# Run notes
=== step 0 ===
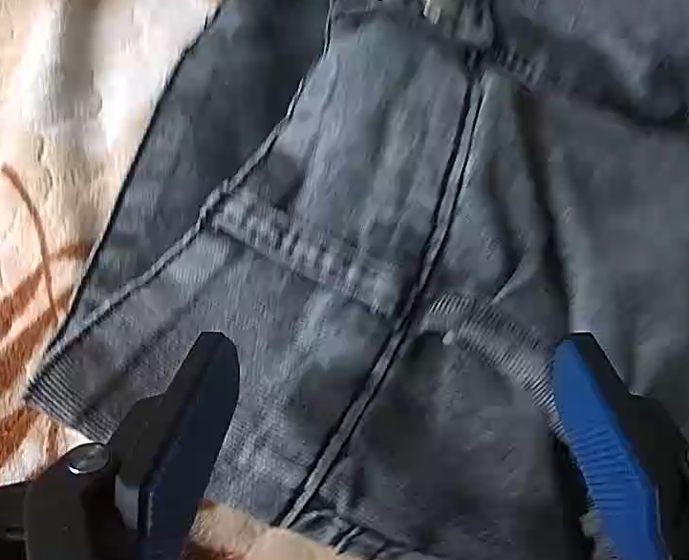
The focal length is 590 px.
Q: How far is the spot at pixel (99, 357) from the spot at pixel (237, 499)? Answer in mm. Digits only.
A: 51
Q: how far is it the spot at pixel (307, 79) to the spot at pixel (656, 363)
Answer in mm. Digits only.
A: 144
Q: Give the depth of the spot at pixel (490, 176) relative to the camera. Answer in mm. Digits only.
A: 176
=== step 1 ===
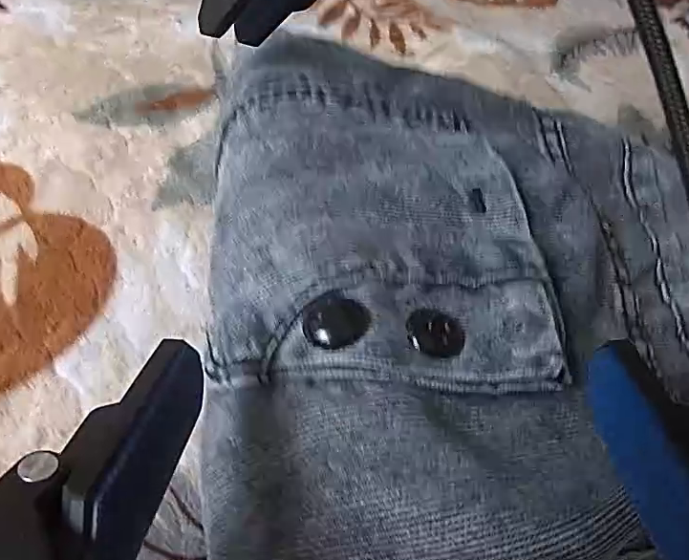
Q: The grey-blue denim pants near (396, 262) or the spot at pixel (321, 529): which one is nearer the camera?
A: spot at pixel (321, 529)
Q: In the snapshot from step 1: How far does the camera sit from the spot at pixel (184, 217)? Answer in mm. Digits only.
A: 220
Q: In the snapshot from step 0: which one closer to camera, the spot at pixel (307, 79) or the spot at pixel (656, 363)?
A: spot at pixel (656, 363)
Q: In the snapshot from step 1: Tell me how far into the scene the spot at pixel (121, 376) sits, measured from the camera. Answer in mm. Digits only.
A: 168
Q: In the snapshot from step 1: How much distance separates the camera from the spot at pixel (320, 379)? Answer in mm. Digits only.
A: 128
